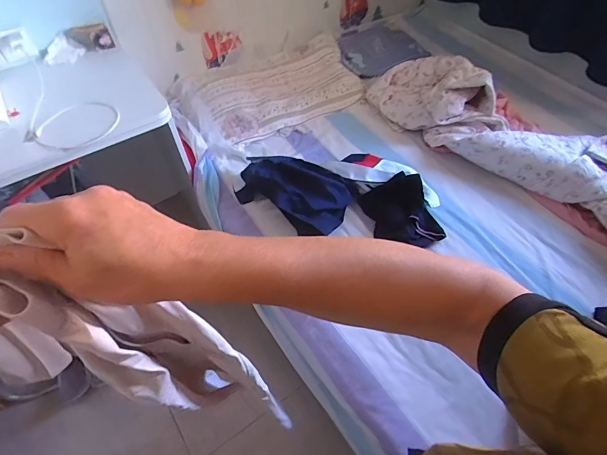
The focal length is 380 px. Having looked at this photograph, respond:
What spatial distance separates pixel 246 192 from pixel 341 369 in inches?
24.79

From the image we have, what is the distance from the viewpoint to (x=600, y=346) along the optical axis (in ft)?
0.72

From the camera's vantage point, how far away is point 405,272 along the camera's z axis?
0.27 meters

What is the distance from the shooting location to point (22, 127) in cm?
106.5

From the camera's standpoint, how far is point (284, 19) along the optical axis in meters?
1.56

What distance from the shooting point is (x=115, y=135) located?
3.465 ft

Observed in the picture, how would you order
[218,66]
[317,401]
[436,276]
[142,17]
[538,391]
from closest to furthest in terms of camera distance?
[538,391] < [436,276] < [317,401] < [142,17] < [218,66]

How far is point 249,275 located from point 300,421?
3.652 ft

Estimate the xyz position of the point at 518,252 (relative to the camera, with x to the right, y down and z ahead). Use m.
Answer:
(0.642, 0.075, 1.081)

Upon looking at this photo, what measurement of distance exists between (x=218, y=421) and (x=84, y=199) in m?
1.22

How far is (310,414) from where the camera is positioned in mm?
1201

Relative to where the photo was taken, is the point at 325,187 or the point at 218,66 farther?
the point at 218,66

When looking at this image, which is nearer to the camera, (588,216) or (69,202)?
(69,202)

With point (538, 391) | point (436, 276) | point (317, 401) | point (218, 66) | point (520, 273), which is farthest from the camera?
point (218, 66)

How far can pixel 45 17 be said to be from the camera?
1.22 meters

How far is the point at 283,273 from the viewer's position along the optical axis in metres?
0.25

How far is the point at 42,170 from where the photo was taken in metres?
1.00

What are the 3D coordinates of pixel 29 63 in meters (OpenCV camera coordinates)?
(-0.792, -0.477, 1.166)

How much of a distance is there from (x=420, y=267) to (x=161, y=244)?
7.02 inches

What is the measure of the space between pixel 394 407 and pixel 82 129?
107.5 centimetres

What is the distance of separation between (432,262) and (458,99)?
3.727ft

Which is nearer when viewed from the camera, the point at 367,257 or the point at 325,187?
the point at 367,257

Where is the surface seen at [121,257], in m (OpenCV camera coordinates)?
(-0.103, 0.017, 0.225)
